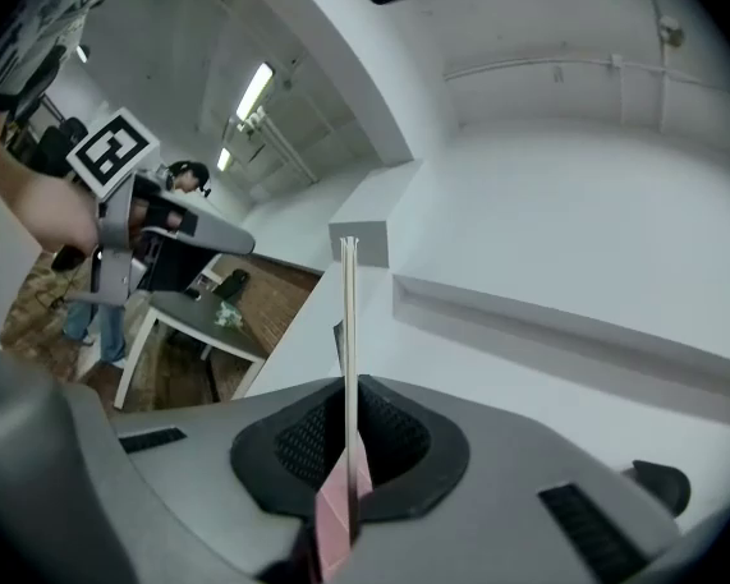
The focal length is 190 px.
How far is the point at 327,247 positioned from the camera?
1.328 m

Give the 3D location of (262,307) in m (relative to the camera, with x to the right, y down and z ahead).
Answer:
(-0.956, 0.151, 1.669)

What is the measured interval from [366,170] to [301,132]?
5.022 feet

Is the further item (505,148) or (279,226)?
(279,226)

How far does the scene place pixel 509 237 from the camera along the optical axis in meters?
0.619

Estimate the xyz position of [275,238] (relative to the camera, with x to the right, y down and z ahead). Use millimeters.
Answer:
(-1077, -643, 2129)

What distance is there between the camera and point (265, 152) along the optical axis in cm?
288.3

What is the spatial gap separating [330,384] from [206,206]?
6355mm

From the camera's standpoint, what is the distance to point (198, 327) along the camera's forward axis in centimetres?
84.8

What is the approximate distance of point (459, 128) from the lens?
1.317 m

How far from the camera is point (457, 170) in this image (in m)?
0.995

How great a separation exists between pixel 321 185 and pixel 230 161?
3177mm

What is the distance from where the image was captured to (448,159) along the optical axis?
3.660ft

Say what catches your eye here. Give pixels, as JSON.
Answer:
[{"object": "notebook", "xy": [348, 315]}]

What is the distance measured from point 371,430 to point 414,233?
0.911 metres

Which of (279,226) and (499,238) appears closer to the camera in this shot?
(499,238)

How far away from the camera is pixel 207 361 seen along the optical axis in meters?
1.749
